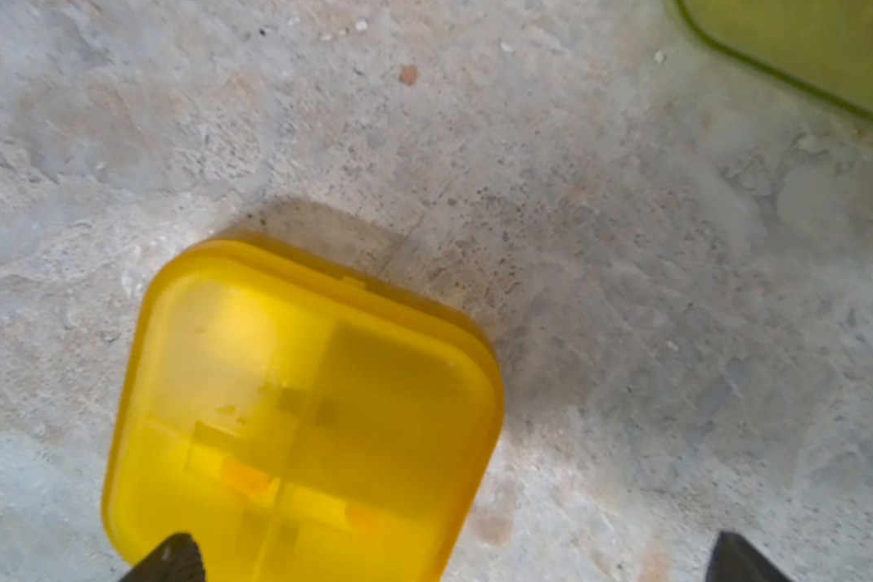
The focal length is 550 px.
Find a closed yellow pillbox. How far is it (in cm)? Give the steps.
Position in the image: (302, 444)
Edges: (126, 377), (469, 510)
Apparent size = √((469 - 126)² + (510 - 377)²) = 368 px
Real size ≈ 7.1 cm
Distance from the camera = focal length · real size / apparent size = 550 · 7.1 / 368 = 10.6 cm
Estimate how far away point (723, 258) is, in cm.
11.2
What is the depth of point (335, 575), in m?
0.110
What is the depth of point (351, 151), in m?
0.112
